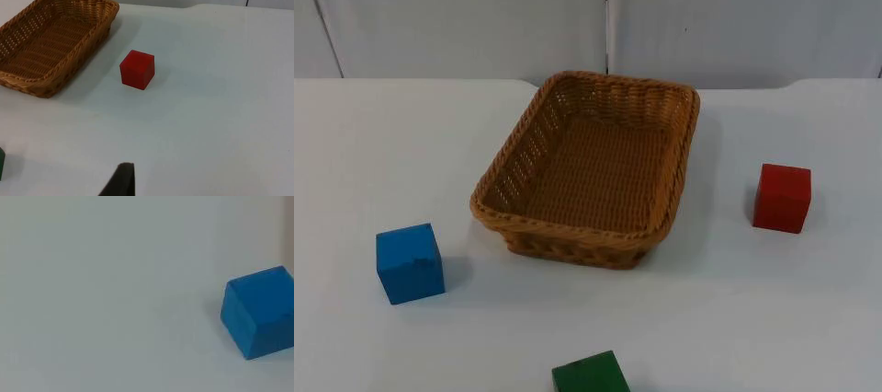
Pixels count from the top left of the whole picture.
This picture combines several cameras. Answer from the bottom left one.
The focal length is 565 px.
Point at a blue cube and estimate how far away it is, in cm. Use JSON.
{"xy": [265, 311], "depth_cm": 43.5}
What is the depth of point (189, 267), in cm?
53.3
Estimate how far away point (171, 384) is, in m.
0.453
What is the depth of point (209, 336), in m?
0.481
